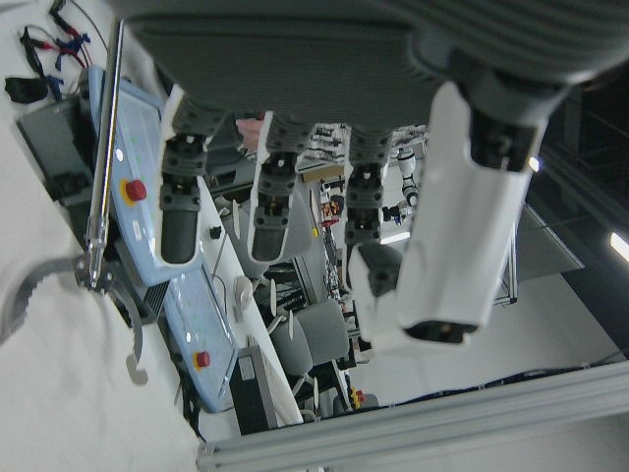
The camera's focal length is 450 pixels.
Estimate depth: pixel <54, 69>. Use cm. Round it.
about 63cm
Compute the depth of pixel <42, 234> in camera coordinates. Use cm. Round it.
about 49cm
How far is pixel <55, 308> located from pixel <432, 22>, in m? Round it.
about 0.52m
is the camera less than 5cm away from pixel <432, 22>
no
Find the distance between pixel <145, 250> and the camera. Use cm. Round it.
about 60cm
